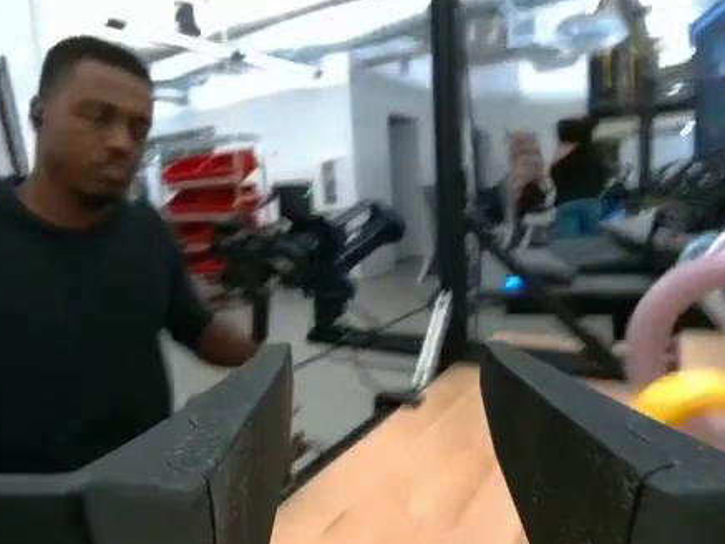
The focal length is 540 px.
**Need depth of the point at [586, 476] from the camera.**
Around 2.9in.

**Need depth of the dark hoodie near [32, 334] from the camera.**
Around 24.6in.

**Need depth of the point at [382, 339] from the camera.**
Around 36.3in.

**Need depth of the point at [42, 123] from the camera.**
Around 25.3in.

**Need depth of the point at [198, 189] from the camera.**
Around 174.0in.

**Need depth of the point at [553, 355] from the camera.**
Around 31.2in.

